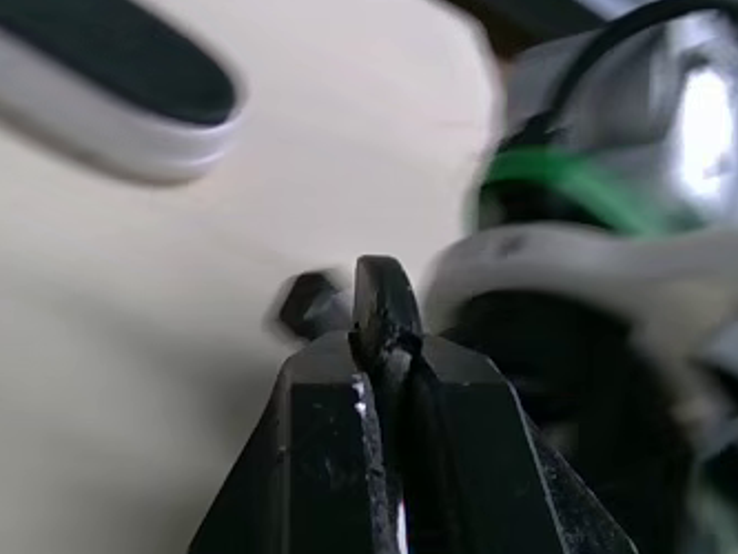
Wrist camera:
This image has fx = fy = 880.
Ranking point x=699, y=490 and point x=63, y=7 by distance from the camera, which comes out farther? -> Point x=63, y=7, by depth.
Distance of point x=583, y=94 relative to point x=548, y=240? Answer in inches. -> Somewhere around 1.8 inches.
Camera-to-point x=548, y=240 range? Answer in inches. -> The camera is 6.9 inches from point x=548, y=240.
